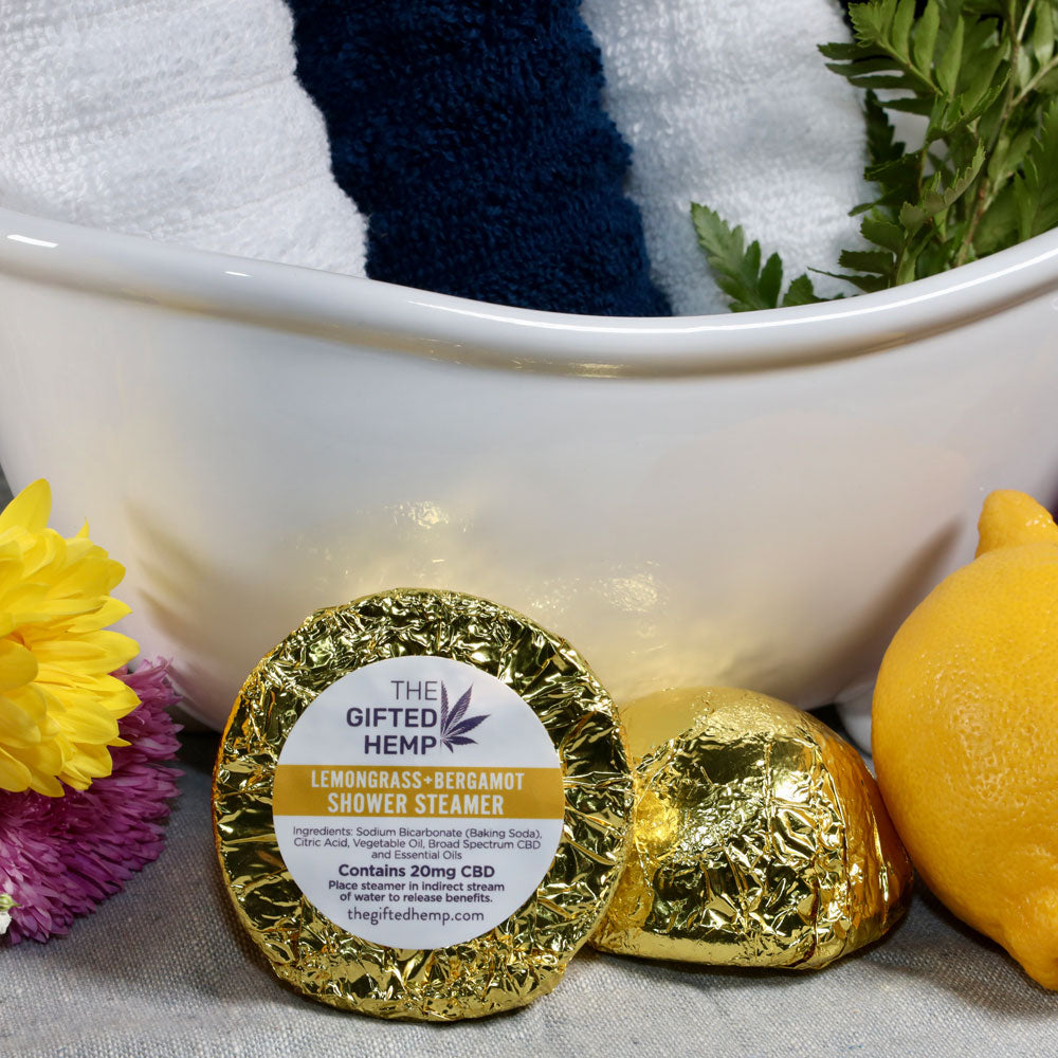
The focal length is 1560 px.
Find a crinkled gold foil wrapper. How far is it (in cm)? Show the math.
Pixel: (555, 897)
Endpoints: (419, 1018), (432, 593)
Span in pixels = sqrt((432 - 419)^2 + (1018 - 593)^2) = 425 px
Physical span: about 7.5 cm
Depth = focal length * physical span / span in pixels = 1560 * 7.5 / 425 = 27.5 cm
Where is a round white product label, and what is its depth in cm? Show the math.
Pixel: (418, 802)
Endpoints: (367, 940), (469, 664)
Span in pixels = sqrt((469 - 367)^2 + (940 - 664)^2) = 294 px
Physical span: about 5.2 cm
Depth = focal length * physical span / span in pixels = 1560 * 5.2 / 294 = 27.6 cm
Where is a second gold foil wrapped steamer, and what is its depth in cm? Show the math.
Pixel: (751, 837)
Endpoints: (624, 719), (869, 942)
Span in pixels = sqrt((869 - 624)^2 + (942 - 719)^2) = 331 px
Physical span: about 5.9 cm
Depth = focal length * physical span / span in pixels = 1560 * 5.9 / 331 = 27.8 cm
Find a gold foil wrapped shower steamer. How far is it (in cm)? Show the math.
Pixel: (420, 805)
Endpoints: (414, 1015), (430, 593)
Span in pixels = sqrt((430 - 414)^2 + (1015 - 593)^2) = 422 px
Physical span: about 7.4 cm
Depth = focal length * physical span / span in pixels = 1560 * 7.4 / 422 = 27.4 cm
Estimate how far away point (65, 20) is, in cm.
27.9
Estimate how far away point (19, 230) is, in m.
0.271
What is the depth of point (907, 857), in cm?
29.5
